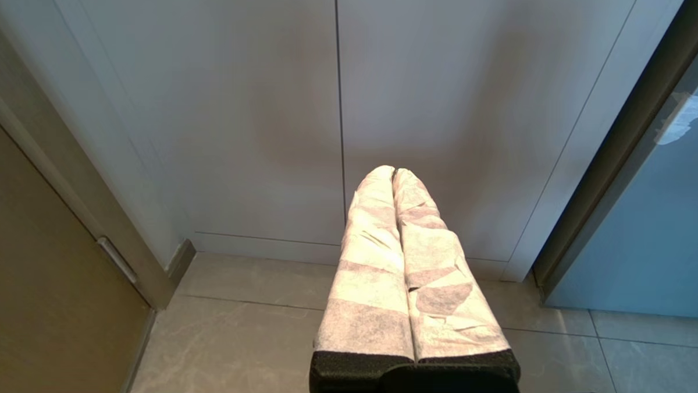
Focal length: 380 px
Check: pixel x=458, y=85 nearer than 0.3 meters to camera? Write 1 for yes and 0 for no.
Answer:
0
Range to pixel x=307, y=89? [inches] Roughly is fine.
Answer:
roughly 29 inches
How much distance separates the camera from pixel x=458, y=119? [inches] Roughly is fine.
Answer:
roughly 29 inches
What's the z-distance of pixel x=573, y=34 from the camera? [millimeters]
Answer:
roughly 602 millimeters
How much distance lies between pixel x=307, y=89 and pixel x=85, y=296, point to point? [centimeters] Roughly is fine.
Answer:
roughly 59 centimeters
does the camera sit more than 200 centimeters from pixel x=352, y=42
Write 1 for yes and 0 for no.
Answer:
0
